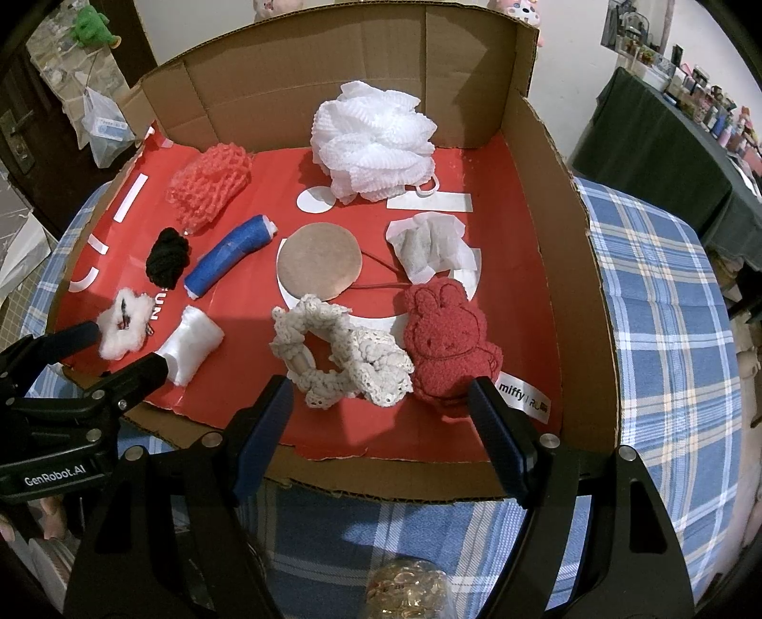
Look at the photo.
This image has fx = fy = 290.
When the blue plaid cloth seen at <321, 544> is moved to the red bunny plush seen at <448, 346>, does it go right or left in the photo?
right

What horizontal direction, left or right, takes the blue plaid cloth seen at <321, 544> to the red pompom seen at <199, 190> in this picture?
left

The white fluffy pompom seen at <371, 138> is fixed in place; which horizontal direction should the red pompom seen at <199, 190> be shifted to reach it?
right

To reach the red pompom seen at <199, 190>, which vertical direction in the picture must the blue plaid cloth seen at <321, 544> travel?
up

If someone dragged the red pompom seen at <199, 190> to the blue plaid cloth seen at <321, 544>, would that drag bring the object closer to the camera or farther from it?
closer

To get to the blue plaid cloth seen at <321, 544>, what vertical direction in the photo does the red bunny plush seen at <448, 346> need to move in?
down

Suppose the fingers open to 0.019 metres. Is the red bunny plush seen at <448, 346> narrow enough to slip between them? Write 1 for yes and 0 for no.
0

